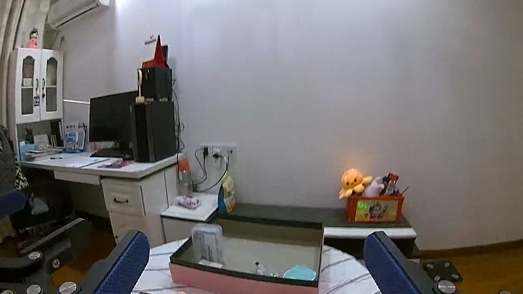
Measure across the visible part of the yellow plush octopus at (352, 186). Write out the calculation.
Actual size: about 15.9 cm
Edges: (347, 197), (360, 171)
Apparent size = sqrt((360 - 347)^2 + (197 - 171)^2) = 29 px
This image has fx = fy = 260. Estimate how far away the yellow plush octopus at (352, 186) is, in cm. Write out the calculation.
Depth = focal length * actual size / apparent size = 260 * 15.9 / 29 = 142.6 cm
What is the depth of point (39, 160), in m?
1.550
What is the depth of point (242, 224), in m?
0.625
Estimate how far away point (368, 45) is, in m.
1.339
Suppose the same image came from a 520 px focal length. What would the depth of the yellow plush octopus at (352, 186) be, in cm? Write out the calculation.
Depth = focal length * actual size / apparent size = 520 * 15.9 / 29 = 285.1 cm
